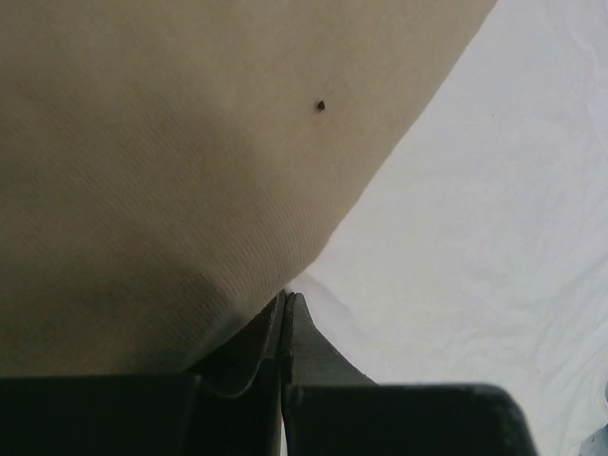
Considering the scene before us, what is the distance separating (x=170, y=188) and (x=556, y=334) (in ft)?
1.597

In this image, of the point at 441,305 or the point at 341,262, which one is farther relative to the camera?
the point at 441,305

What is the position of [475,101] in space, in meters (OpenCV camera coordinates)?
(0.117, -0.086, 0.262)

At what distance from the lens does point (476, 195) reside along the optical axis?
0.283m

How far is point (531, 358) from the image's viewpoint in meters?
0.397

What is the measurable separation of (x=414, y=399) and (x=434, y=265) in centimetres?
25.2

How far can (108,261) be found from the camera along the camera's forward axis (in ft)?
0.225

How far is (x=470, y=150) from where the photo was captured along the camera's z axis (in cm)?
26.9

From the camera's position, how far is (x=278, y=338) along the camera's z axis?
99 mm

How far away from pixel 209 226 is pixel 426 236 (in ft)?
0.686

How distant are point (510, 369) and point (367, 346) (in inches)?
8.47

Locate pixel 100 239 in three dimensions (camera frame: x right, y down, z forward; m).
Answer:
(-0.036, 0.002, 0.068)

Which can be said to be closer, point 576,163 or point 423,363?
point 423,363

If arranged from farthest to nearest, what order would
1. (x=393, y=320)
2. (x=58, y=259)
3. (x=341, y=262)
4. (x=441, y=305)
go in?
(x=441, y=305) → (x=393, y=320) → (x=341, y=262) → (x=58, y=259)

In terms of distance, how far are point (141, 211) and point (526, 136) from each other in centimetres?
32.4

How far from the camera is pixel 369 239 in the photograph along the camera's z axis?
23.0 centimetres

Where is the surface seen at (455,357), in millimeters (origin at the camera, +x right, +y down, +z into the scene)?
(124, 105, 311)

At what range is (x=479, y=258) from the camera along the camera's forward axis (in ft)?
0.992

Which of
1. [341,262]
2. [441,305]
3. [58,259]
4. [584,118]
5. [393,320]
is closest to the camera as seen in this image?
[58,259]

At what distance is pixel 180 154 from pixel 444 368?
296 millimetres

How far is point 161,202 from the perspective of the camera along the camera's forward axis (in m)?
0.072

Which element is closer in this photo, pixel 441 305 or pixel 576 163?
pixel 441 305

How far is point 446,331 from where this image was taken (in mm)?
296
